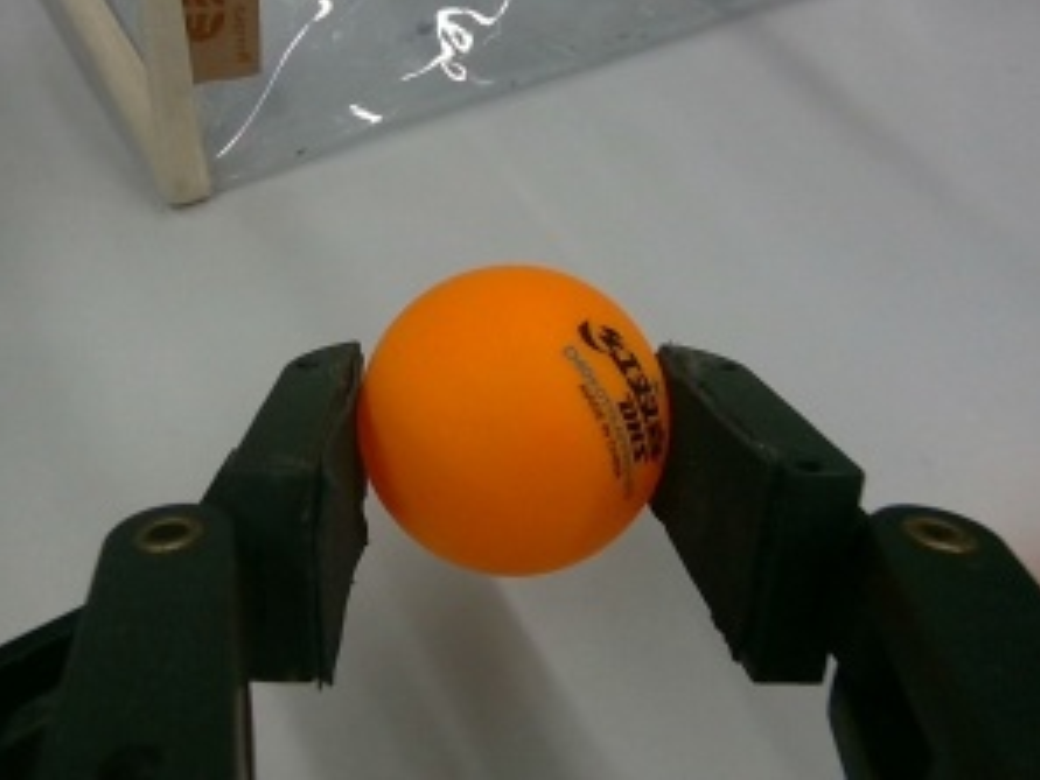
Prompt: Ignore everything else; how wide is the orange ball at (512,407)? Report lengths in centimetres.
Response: ~3.0 cm

